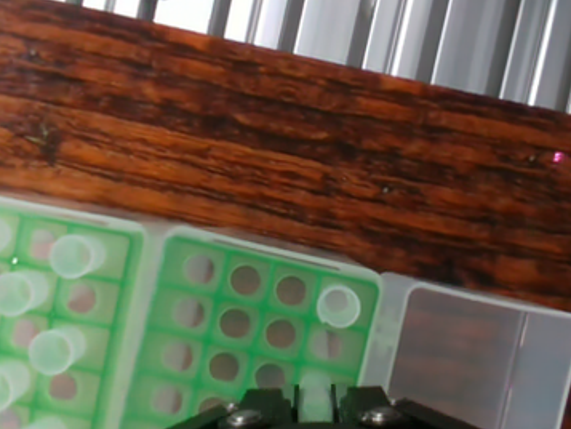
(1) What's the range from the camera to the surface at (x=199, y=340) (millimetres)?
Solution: Roughly 270 mm from the viewpoint.
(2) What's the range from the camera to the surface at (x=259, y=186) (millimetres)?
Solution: Roughly 403 mm from the viewpoint.
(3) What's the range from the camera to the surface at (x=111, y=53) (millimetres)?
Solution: Roughly 404 mm from the viewpoint.
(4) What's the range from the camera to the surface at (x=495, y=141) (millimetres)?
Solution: Roughly 397 mm from the viewpoint.
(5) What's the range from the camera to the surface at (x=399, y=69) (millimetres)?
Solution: Roughly 401 mm from the viewpoint.
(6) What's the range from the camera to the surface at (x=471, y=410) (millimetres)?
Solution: Roughly 383 mm from the viewpoint.
